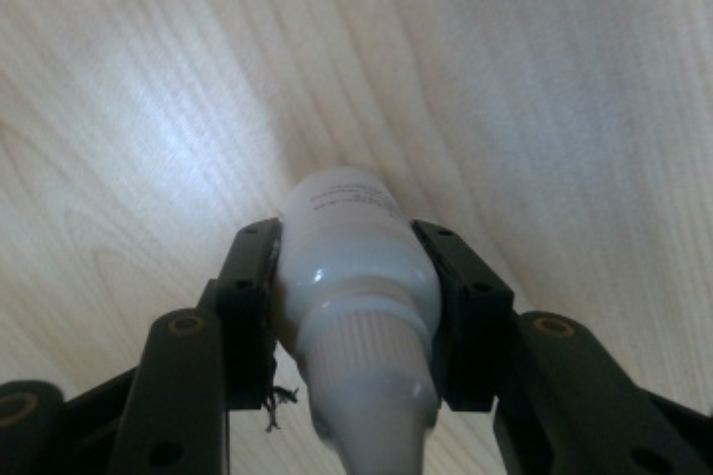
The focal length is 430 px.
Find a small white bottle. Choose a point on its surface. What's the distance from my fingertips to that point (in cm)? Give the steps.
Where the fingertips would meet: pixel (334, 262), depth ≈ 11.2 cm
Small white bottle: pixel (357, 291), depth ≈ 7.1 cm
Forward = object depth - fingertip depth = 7.1 - 11.2 = -4.1 cm
Right of the fingertips ≈ 0.1 cm
Down from the fingertips ≈ 0.3 cm
Distance = √(forward² + right² + down²) = √((-4.1)² + 0.1² + 0.3²) = 4.1 cm
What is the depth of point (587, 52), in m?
0.114
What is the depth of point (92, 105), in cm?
12.4
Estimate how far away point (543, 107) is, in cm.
12.0
